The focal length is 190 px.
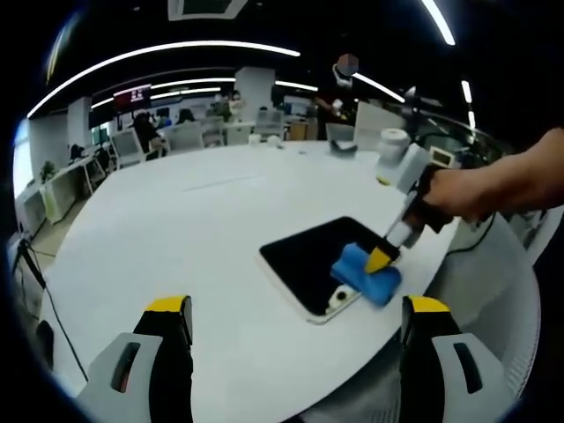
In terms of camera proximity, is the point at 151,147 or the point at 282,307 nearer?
the point at 282,307

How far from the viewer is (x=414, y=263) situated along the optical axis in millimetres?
296

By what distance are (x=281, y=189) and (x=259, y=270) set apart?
1.001ft

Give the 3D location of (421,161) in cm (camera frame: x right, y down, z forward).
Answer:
(15.4, -6.3, 17.7)

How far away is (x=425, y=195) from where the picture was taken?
187mm

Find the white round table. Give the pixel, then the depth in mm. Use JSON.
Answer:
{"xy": [194, 230], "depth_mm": 342}

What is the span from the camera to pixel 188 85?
3.727 metres

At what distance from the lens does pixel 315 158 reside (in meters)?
0.914

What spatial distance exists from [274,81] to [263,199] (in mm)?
5543

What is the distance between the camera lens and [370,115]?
1.142m

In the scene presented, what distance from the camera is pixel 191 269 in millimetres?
257

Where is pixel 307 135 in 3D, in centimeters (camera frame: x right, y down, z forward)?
(43.1, -211.8, 464.2)

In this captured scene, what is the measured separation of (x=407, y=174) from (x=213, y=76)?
5.787 m

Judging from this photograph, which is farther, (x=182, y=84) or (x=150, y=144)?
(x=182, y=84)

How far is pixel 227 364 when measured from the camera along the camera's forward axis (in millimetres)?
145

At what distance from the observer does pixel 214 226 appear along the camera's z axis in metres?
0.360

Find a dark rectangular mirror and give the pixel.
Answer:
(317,256)

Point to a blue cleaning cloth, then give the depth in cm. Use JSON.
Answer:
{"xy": [364, 273], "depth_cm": 24.9}

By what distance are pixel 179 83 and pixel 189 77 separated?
1.156ft

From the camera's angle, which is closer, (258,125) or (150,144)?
(150,144)
